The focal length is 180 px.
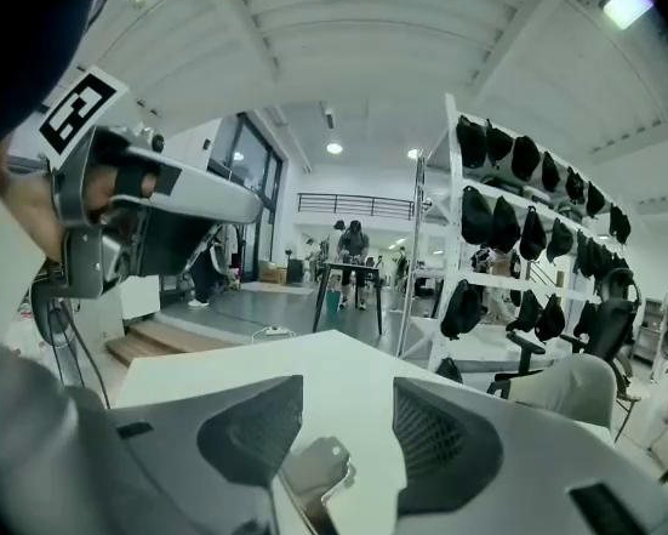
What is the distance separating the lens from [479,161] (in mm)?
673

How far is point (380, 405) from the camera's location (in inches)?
11.06

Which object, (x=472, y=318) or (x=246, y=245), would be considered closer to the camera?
(x=472, y=318)

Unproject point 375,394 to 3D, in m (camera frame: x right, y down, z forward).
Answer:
(0.082, 0.257, 0.313)

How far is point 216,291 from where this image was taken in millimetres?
3124

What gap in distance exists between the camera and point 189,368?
12.41 inches

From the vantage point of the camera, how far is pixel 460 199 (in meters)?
0.69

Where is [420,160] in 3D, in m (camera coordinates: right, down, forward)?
(0.662, -0.855, 1.267)

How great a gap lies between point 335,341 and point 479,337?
3.234ft

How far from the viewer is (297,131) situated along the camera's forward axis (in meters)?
5.20

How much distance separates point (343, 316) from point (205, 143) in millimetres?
3943

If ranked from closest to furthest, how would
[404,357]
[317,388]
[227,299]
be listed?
[317,388]
[404,357]
[227,299]

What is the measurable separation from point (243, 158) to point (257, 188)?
3.416ft

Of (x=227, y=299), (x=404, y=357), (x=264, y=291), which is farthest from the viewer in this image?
(x=264, y=291)

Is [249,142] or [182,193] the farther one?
[249,142]

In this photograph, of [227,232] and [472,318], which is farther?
[227,232]

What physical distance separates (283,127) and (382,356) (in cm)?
660.6

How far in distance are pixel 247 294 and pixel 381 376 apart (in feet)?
11.76

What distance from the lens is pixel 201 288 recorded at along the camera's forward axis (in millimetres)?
2456

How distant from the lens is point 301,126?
4969mm

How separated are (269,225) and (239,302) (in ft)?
13.25

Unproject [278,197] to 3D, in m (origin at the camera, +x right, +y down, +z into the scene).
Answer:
(-2.018, -2.561, 6.388)

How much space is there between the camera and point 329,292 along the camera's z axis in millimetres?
3036
